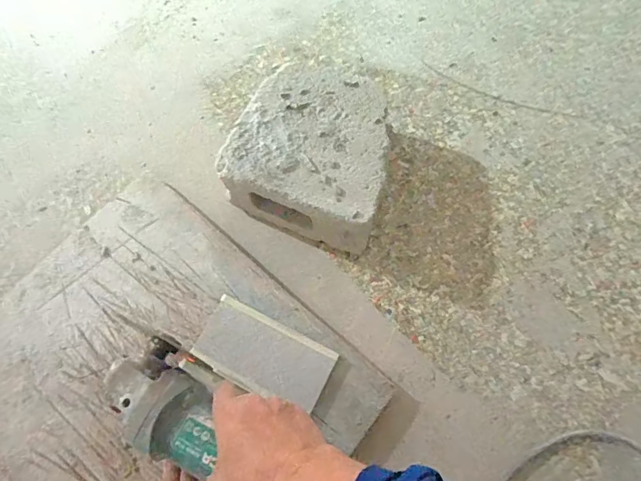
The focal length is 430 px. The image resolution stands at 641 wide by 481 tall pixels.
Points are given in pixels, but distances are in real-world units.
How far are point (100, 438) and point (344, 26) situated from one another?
2.169ft

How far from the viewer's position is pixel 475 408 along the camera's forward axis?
487 millimetres

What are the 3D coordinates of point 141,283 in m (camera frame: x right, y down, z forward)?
(-0.215, 0.052, 0.519)

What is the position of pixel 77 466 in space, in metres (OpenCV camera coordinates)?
(-0.255, 0.237, 0.451)

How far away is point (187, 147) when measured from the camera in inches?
24.10

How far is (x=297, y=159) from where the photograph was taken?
0.492 metres

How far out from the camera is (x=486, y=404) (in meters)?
0.491

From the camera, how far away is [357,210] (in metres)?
0.473

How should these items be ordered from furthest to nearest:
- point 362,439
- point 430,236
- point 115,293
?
point 430,236, point 115,293, point 362,439

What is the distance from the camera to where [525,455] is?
1.549 ft

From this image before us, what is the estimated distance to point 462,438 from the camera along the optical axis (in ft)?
1.556

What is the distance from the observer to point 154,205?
55.4cm

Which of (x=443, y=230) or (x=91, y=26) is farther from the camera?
(x=91, y=26)

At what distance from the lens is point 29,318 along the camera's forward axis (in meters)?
0.501

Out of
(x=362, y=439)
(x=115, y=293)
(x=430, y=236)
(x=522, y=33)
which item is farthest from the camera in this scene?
(x=522, y=33)

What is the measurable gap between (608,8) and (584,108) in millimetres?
213

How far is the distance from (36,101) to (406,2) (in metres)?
0.594

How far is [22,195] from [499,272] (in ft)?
2.087

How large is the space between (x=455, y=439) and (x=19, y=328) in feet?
1.670

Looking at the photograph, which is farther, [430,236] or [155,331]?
[430,236]

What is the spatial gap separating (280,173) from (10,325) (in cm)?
36.0

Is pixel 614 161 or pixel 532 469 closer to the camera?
pixel 532 469

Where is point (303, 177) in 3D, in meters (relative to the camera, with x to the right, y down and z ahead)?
(-0.019, -0.070, 0.484)
